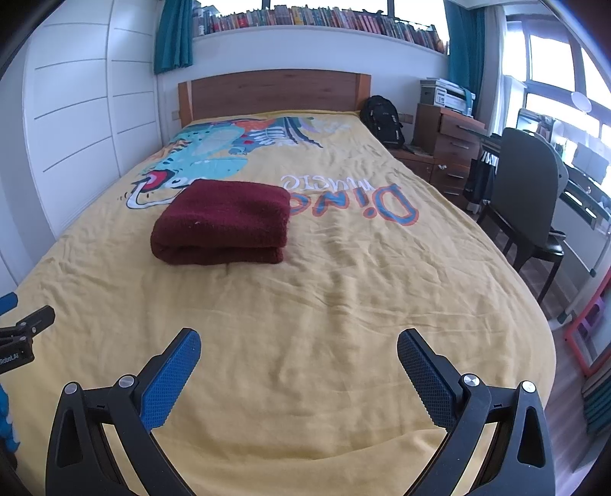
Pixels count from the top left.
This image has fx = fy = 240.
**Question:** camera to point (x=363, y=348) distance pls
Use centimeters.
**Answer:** 27.4

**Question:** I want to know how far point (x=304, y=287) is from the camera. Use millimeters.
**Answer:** 345

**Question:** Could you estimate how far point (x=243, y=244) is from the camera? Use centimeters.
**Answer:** 35.6

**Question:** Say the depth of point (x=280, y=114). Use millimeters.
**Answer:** 1476

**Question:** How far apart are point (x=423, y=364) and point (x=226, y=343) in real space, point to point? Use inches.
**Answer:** 9.9

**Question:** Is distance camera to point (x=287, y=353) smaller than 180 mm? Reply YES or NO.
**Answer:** NO

